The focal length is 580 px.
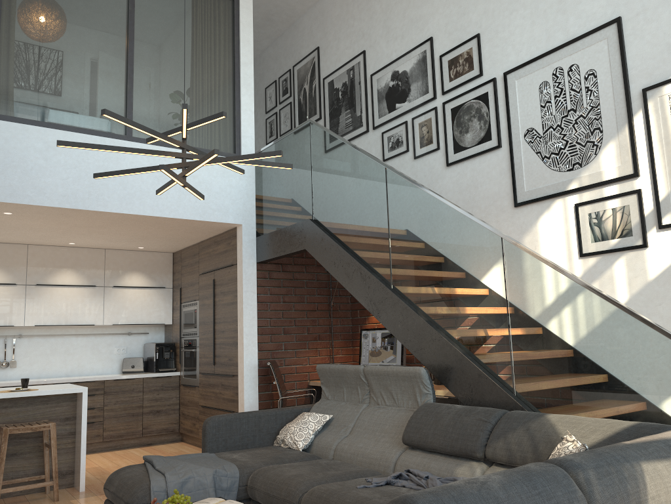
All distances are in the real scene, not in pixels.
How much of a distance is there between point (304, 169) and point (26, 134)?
95.4 inches

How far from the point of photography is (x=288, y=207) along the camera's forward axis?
5688mm

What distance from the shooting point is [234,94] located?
6274mm

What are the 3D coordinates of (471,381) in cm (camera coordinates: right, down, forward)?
(84, 80, 361)

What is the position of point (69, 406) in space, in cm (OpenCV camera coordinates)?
(-233, 135, 508)

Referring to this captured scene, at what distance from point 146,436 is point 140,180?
128 inches

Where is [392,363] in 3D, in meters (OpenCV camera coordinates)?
(0.57, 1.11, 5.76)

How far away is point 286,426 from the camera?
4449 millimetres

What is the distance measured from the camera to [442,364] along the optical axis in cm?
382

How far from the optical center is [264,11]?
787 cm

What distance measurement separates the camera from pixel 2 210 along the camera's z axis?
510 cm

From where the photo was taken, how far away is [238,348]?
5954mm

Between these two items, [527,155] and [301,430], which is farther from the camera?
[527,155]

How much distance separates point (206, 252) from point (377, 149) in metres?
2.30

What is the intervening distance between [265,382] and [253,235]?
5.02 feet

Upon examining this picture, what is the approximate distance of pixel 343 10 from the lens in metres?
7.18

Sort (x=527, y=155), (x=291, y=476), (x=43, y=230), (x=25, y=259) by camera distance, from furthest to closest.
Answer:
(x=25, y=259)
(x=43, y=230)
(x=527, y=155)
(x=291, y=476)

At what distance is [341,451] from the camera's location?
3947 millimetres

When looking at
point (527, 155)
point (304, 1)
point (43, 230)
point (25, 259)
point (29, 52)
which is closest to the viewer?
point (527, 155)

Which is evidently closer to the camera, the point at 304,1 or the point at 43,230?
the point at 43,230

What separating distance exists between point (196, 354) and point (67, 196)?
8.34ft

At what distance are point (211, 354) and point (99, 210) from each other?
6.94ft
